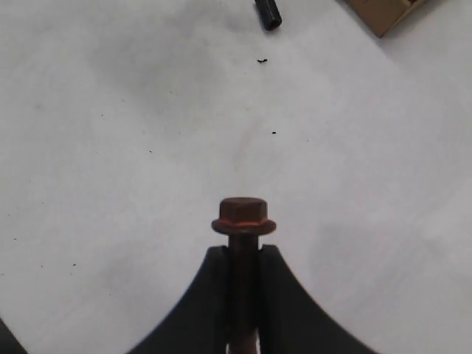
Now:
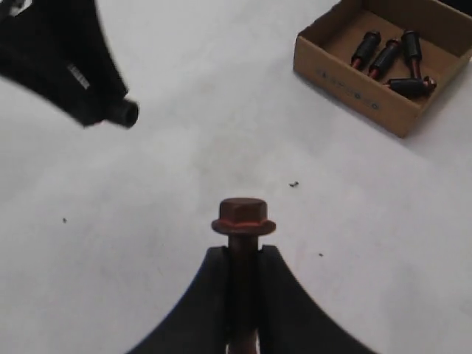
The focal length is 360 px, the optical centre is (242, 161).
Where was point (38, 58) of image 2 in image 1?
moved
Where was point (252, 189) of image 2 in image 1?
[218, 57]
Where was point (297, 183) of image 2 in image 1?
[266, 60]
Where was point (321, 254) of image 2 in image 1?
[275, 136]
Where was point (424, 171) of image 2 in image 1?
[390, 75]
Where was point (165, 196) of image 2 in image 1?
[119, 44]
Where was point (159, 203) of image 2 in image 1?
[111, 51]
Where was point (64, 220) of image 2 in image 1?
out of view
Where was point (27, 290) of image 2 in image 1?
out of view
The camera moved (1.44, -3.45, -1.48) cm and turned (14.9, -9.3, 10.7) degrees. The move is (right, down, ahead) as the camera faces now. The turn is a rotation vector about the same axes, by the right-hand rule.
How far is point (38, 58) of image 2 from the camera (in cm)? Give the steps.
In image 1: it moved, so can't triangulate
Estimated depth: about 16.3 cm
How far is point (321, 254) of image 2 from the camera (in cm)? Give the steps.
In image 1: (275, 136)
Lens distortion: small
Without the rotation = (275, 136) rotated by (-14.9, 9.3, -10.7) degrees = (340, 219)
Shift in y = 219 - 254 = -35 px
Pixels from centre = 219 - 161 = 58 px
Depth = (focal length * move down - pixels from centre * move ahead) / shift = (360 * (-3.45) - 58 * (-1.48)) / (-35) = (-1242 - (-85.84)) / (-35) = -1156.16 / (-35) = 33.0 cm
